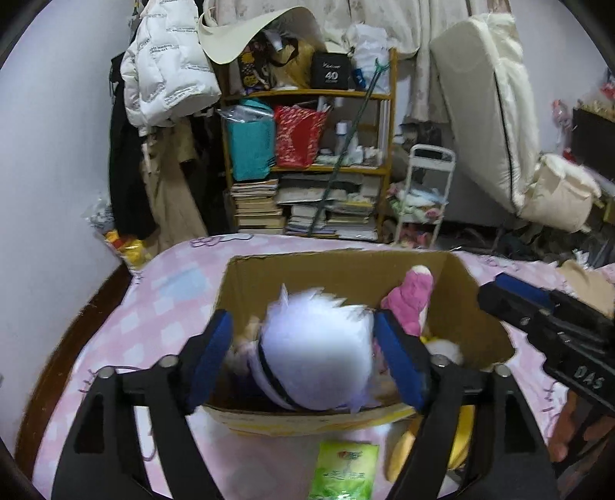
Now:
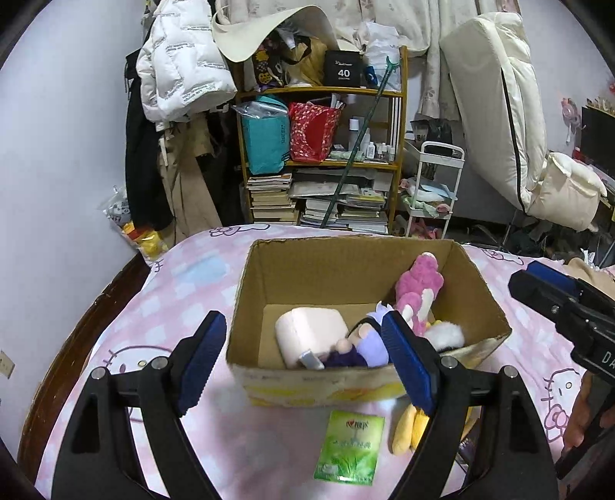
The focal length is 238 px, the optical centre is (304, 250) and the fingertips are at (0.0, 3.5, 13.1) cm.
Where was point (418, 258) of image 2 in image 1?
[411, 272]
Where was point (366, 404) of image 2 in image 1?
[358, 430]
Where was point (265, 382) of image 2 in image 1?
[244, 421]
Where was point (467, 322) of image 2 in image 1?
[467, 340]
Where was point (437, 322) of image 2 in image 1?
[434, 339]
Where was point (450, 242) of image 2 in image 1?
[445, 253]
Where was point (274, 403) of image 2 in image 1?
[258, 433]
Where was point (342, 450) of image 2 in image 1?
[334, 481]
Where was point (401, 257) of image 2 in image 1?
[393, 271]
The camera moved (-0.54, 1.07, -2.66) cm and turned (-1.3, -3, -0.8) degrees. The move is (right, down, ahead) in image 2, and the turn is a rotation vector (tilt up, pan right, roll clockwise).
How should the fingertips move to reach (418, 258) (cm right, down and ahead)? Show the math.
Match in image 1: (411, 272)
Lens distortion: too large to triangulate
Depth ≈ 25.6 cm
Right of the camera ≈ 13.4 cm
Down from the camera ≈ 0.9 cm
From the fingertips = (right, down, depth) − fingertips = (13.4, 0.9, 25.6) − (0.0, 3.5, 13.1) = (13.4, -2.6, 12.5) cm
Would the fingertips close on that exact spot? no
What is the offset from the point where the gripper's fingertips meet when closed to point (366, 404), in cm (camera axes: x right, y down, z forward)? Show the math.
Match in image 1: (358, 430)
Lens distortion: too large to triangulate
Depth ≈ 20.5 cm
Right of the camera ≈ 6.5 cm
Down from the camera ≈ 16.1 cm
From the fingertips = (right, down, depth) − fingertips = (6.5, 16.1, 20.5) − (0.0, 3.5, 13.1) = (6.5, 12.6, 7.4) cm
Would the fingertips close on that exact spot? no
